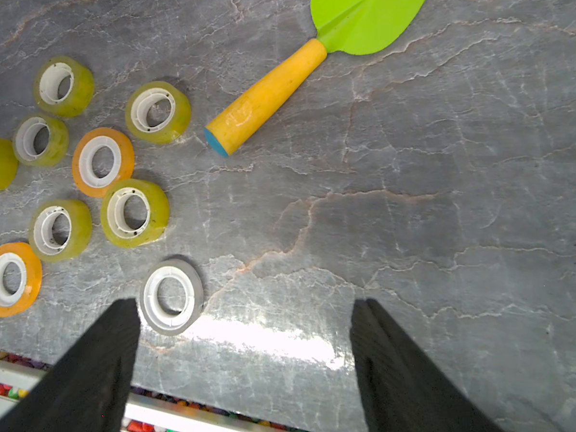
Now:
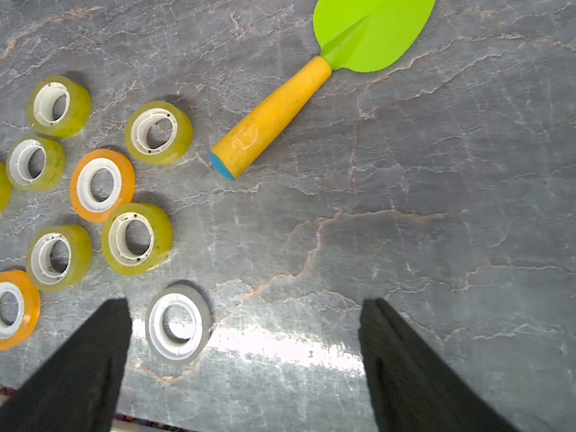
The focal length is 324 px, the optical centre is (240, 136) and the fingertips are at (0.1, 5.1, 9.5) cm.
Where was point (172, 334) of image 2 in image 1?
[166, 306]
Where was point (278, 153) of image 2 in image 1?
[272, 133]
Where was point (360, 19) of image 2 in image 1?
[357, 3]
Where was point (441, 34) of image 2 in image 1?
[437, 18]
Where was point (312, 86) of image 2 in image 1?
[307, 68]
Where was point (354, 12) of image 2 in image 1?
out of view
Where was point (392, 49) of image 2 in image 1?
[387, 32]
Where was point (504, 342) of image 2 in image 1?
[490, 321]
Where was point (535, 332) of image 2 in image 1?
[522, 312]
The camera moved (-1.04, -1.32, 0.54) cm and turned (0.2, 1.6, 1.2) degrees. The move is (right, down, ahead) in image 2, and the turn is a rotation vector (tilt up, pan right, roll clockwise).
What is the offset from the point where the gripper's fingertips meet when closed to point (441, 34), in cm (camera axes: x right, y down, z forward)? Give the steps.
Match in image 1: (437, 18)
Lens distortion: small
With the camera's turn undone = (437, 18) rotated by (-0.2, -1.6, -1.2) degrees = (422, 17)
Disparity in x = 422 - 441 = -19 px
Pixels from centre = 422 - 240 = 182 px
Depth = (focal length * move right - pixels from centre * move ahead) / disparity = (324 * (-1.04) - 182 * 0.54) / (-19) = (-336.96 - 98.28) / (-19) = -435.24 / (-19) = 22.9 cm
Right of the camera: about 14.2 cm
Down from the camera: about -6.7 cm
Offset = (right, down, depth) - fingertips = (14.2, -6.7, 22.9) - (0.1, 5.1, 9.5) = (14.1, -11.8, 13.4) cm
Is that point where the fingertips would close? no
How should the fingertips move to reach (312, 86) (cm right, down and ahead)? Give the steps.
Match in image 1: (307, 68)
Lens distortion: small, but non-square pixels can throw off triangulation
Estimated depth: about 22.6 cm
Right of the camera: about 5.0 cm
Down from the camera: about -3.3 cm
Offset = (right, down, depth) - fingertips = (5.0, -3.3, 22.6) - (0.1, 5.1, 9.5) = (4.9, -8.4, 13.1) cm
Is that point where the fingertips would close? no
